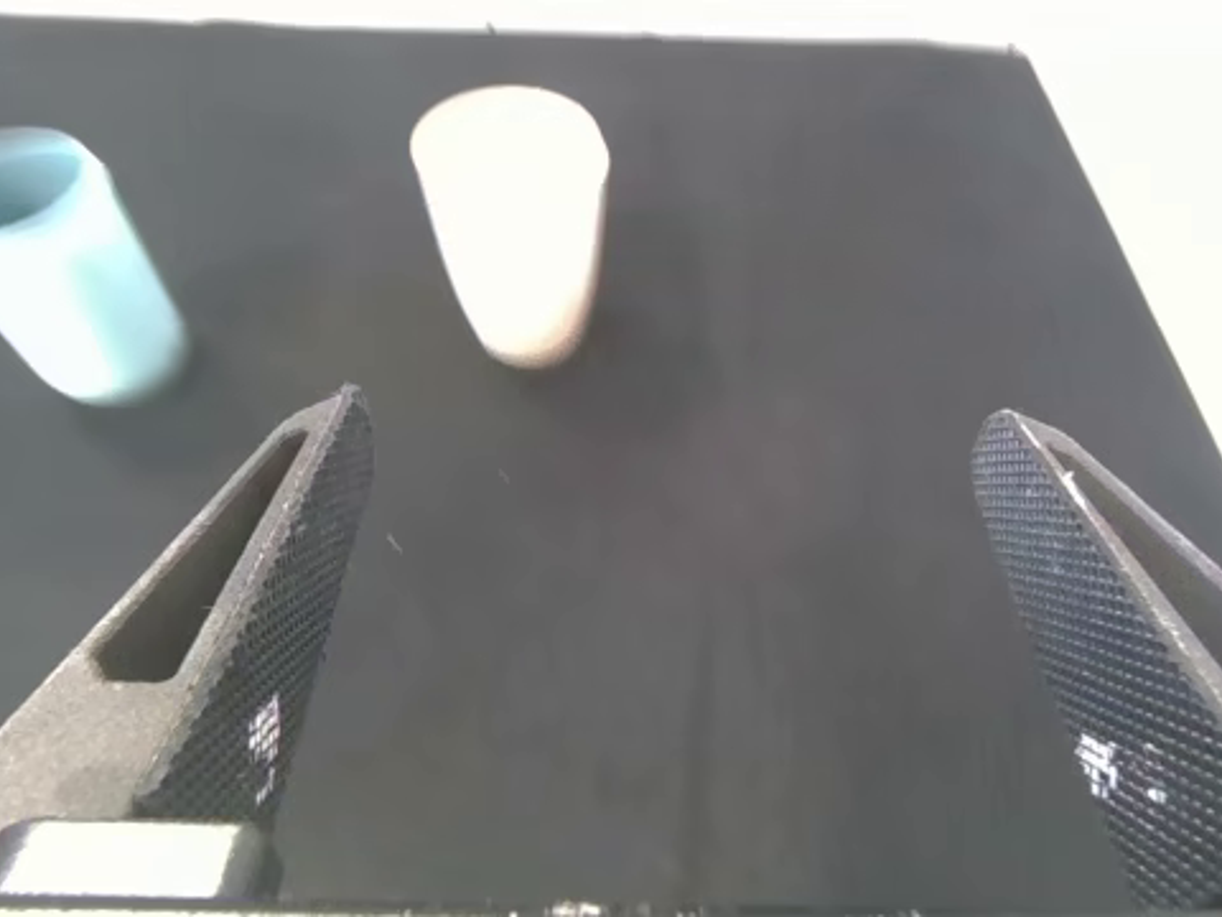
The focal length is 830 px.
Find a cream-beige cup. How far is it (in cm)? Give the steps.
Pixel: (512, 220)
Opposite edges: (491, 86), (568, 356)
Size in the image = √((568 − 491)² + (356 − 86)²) = 281 px
Physical size ≈ 12.6 cm
Distance from the camera = focal length × physical size ÷ size in the image = 830 × 12.6 ÷ 281 = 37.2 cm
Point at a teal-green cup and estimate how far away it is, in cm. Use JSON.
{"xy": [42, 261], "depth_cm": 32.9}
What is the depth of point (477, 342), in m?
0.425
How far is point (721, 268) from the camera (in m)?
0.460
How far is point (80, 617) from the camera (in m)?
0.335
